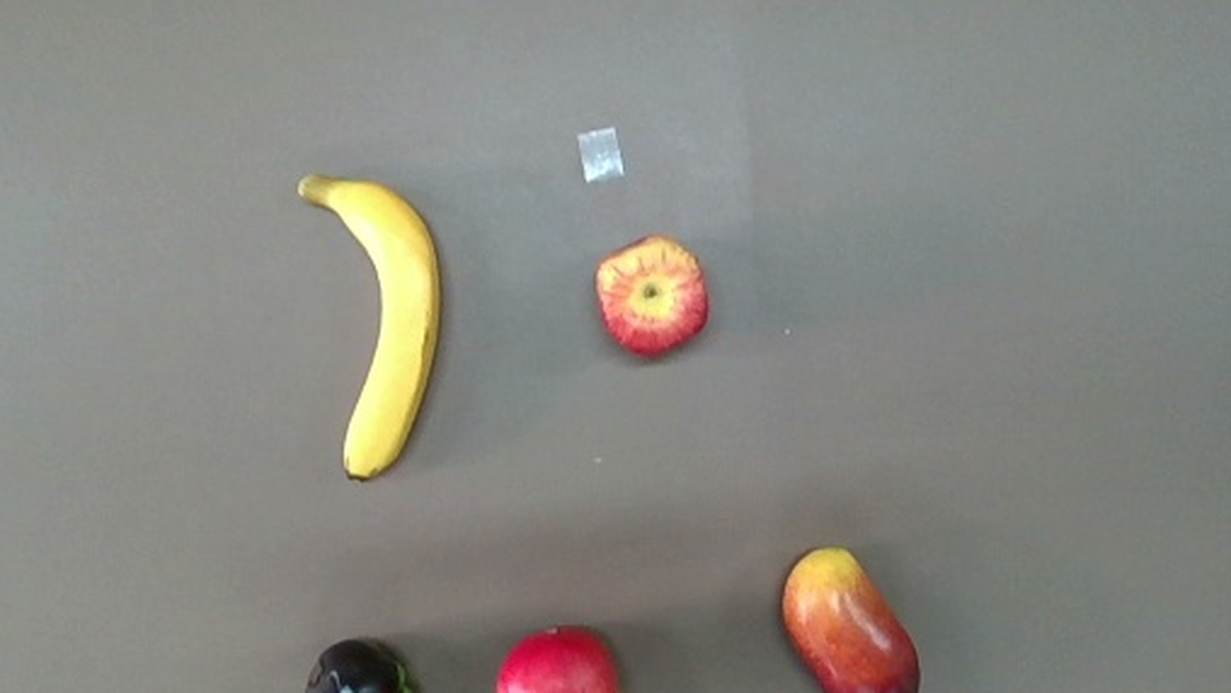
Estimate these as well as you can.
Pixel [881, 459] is 0.0 centimeters above the table.
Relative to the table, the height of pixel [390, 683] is 3.4 centimeters.
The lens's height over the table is 59.7 centimeters.
